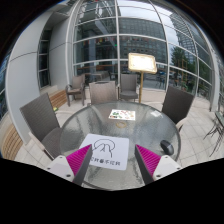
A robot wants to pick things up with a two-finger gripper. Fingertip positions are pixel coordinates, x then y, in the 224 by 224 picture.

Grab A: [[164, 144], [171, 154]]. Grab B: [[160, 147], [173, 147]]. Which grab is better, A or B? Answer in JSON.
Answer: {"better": "B", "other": "finger_hits_object"}

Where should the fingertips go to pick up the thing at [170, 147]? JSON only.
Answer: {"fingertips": [[162, 151], [174, 150]]}

